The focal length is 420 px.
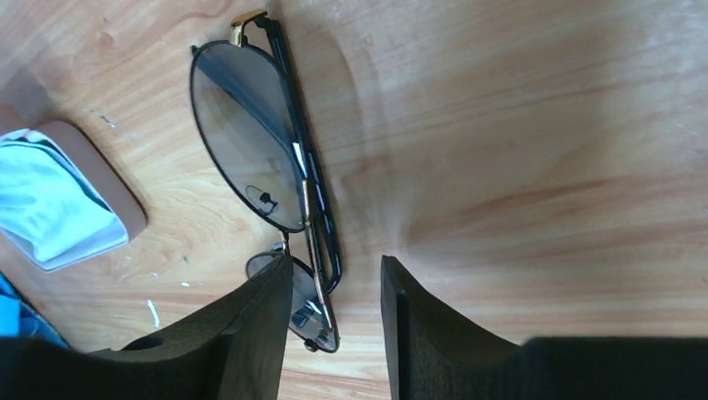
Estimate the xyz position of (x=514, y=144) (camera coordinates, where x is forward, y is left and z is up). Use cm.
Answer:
(11.4, -4.3, 1.5)

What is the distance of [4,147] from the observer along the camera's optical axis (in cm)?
20.0

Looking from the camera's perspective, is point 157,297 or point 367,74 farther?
point 157,297

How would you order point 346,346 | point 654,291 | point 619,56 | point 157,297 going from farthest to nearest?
point 157,297
point 346,346
point 654,291
point 619,56

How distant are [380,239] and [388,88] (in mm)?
58

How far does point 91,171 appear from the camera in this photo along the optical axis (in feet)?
0.660

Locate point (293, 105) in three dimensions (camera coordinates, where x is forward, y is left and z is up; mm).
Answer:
(133, 19, 30)

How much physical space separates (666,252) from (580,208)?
25 mm

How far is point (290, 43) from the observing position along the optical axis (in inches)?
4.99

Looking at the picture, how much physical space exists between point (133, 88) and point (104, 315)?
10.00 inches

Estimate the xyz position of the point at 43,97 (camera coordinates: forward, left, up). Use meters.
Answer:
(0.202, 0.151, 0.050)

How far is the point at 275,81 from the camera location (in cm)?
13.2

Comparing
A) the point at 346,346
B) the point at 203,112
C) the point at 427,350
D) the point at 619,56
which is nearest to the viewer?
the point at 427,350

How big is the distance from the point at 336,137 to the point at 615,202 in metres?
0.083

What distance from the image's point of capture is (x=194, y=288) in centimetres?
24.5

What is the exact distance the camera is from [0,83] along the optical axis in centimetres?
21.2

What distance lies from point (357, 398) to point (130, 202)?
0.531ft

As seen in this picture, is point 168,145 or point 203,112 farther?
point 168,145

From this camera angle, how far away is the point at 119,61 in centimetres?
16.5

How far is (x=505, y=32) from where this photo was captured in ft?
0.328

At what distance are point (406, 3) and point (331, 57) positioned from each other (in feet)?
0.090

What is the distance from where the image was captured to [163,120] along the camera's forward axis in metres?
0.173

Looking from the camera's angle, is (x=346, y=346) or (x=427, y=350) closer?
(x=427, y=350)
